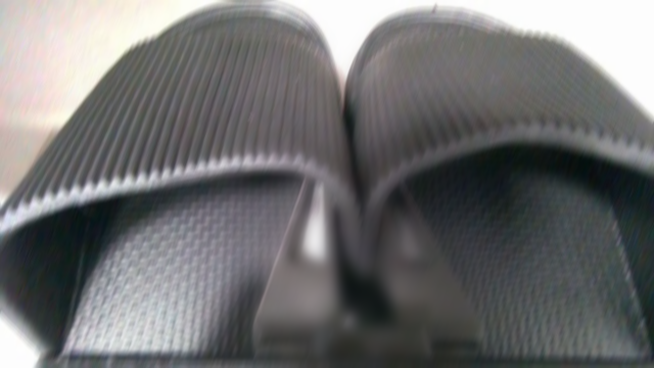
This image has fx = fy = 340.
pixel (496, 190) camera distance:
14.5 cm
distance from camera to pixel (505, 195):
14.5 cm
